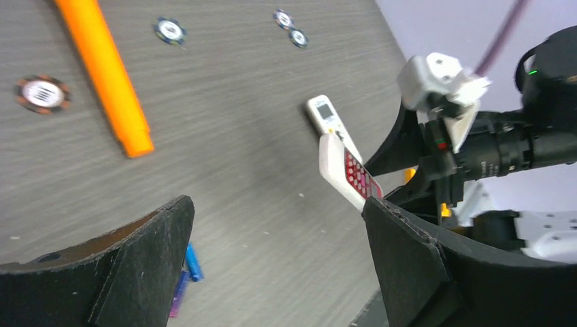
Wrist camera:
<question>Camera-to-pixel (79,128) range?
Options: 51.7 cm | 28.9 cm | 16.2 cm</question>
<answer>28.9 cm</answer>
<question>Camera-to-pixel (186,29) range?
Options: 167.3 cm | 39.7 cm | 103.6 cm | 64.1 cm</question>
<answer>39.7 cm</answer>
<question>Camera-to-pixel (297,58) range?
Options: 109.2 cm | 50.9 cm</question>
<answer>50.9 cm</answer>
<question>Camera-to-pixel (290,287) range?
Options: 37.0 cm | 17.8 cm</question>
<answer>37.0 cm</answer>
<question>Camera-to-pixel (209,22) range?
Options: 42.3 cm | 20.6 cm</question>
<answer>42.3 cm</answer>
